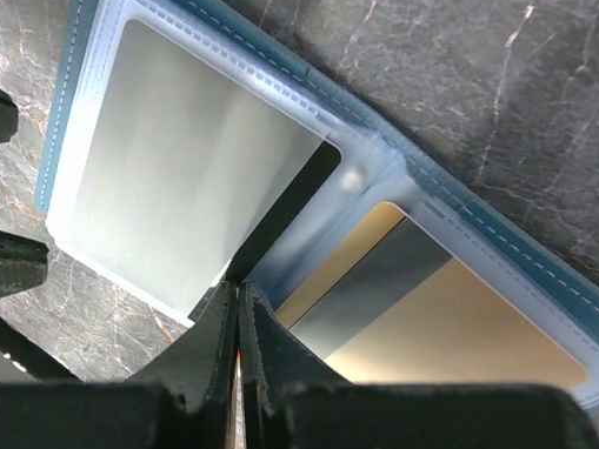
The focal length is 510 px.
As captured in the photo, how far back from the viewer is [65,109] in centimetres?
14.6

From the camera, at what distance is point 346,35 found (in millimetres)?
105

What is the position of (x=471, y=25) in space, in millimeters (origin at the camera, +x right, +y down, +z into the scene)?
(31, -36, 96)

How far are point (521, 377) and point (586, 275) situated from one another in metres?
0.03

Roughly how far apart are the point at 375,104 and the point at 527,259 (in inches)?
1.78

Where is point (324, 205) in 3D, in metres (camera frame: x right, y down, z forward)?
(0.006, -0.005, 0.120)

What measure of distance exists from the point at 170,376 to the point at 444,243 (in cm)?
6.3

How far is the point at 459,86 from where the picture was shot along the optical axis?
0.335ft

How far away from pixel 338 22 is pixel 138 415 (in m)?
0.09

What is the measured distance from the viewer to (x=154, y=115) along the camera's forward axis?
12.0 cm

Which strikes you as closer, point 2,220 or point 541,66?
point 541,66

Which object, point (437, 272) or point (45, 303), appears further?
point (45, 303)

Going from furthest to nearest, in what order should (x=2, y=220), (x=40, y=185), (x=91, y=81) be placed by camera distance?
(x=2, y=220) → (x=40, y=185) → (x=91, y=81)

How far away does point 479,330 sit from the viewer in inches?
4.67

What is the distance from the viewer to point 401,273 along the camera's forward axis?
0.12 meters

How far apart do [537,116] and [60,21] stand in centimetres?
11.7

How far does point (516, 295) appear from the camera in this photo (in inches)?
4.40

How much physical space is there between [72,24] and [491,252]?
0.12m

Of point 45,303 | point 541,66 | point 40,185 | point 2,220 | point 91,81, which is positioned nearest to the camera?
point 541,66

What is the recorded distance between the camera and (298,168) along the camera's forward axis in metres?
0.12

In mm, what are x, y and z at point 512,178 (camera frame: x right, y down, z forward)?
(43, -9, 108)

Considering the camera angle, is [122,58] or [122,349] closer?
[122,58]

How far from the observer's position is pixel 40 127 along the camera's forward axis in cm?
15.5
